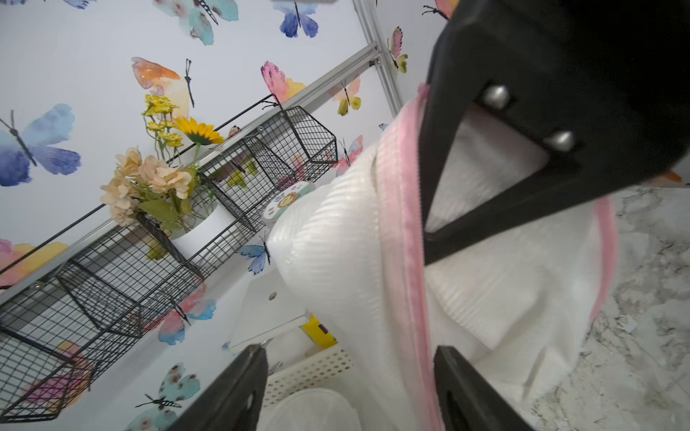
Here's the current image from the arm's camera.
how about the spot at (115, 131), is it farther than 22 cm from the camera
yes
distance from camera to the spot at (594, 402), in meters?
Its depth is about 0.291 m.
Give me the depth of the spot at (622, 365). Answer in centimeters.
Close to 30.4 cm.
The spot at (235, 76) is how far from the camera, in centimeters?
It's 50.7 cm away.
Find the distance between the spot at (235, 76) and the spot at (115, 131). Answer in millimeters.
About 233 mm apart.
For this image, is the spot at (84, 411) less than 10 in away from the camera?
no
